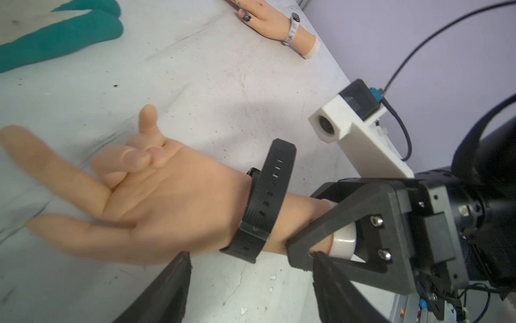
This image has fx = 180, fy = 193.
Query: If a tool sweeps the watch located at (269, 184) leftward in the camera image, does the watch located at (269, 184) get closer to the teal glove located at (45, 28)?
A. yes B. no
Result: A
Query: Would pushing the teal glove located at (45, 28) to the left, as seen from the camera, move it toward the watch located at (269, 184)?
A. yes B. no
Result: B
